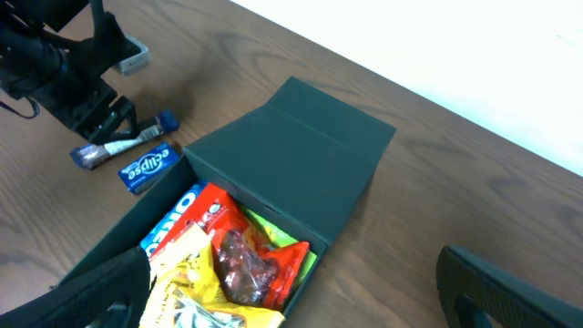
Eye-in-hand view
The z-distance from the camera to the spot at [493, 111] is 48 cm.
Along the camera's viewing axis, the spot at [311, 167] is 39 cm out.
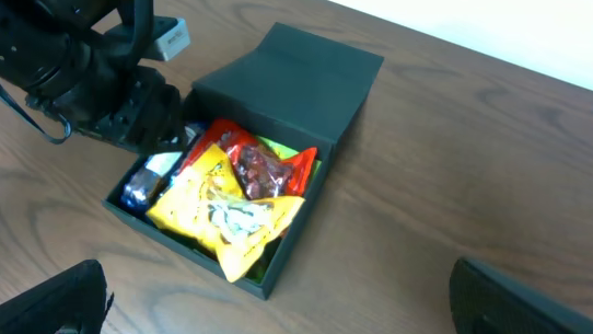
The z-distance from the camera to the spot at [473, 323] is 9 cm.
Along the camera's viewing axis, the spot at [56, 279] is 8 cm out.
